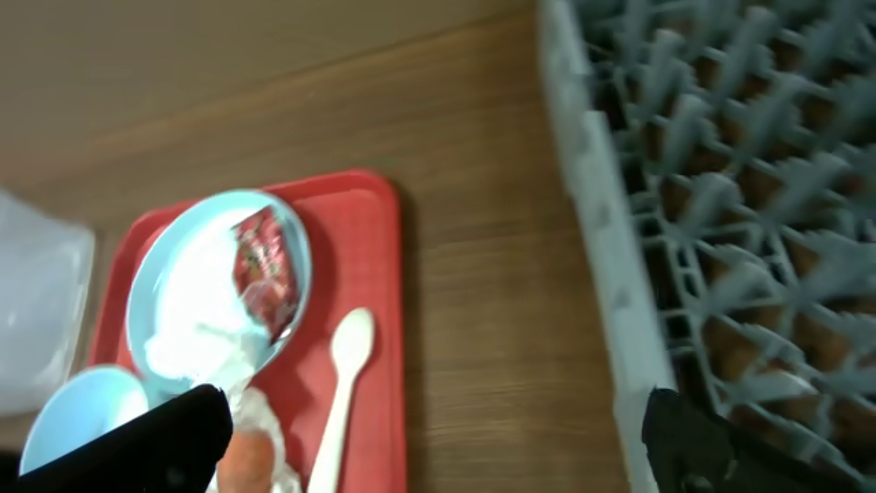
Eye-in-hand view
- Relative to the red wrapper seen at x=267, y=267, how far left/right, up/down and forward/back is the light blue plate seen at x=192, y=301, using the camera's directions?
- 81 millimeters to the left, then 33 millimeters down, then 30 millimeters forward.
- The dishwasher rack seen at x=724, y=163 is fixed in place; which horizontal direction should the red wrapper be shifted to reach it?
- Right.
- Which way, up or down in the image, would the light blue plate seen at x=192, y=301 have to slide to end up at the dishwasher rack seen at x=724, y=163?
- Up.
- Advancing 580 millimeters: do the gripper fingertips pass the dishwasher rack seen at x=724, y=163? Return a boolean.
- True
